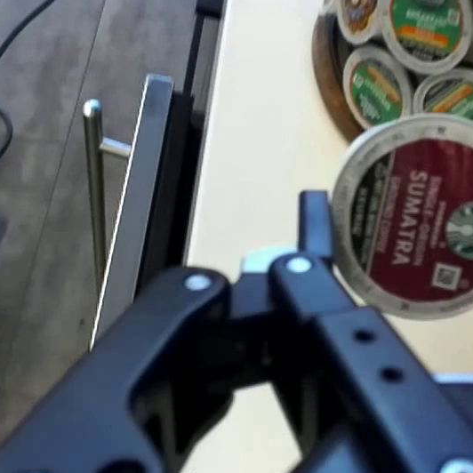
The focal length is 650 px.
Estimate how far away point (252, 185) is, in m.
0.368
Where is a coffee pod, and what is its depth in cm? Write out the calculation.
Pixel: (428, 194)
Edge pixels: (426, 115), (436, 318)
Apparent size = sqrt((436 - 426)^2 + (318 - 115)^2) = 203 px
Actual size: about 5.1 cm
Distance = focal length * actual size / apparent size = 650 * 5.1 / 203 = 16.3 cm
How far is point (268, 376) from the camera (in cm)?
12.2
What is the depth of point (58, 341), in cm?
110.5
